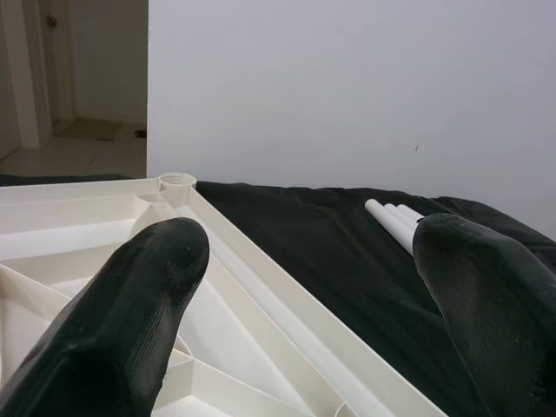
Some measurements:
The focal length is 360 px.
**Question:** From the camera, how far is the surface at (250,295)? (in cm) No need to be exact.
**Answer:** 34 centimetres or so.

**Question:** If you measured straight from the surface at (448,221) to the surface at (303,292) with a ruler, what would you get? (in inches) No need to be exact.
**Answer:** Around 10 inches.

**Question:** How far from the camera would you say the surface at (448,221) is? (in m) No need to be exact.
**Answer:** I'd say 0.09 metres.

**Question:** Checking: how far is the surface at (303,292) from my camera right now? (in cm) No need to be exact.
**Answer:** I'd estimate 32 centimetres.

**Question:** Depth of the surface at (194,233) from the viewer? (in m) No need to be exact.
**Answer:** I'd say 0.09 metres.

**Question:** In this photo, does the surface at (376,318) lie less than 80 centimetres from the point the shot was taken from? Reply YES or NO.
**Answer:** YES.

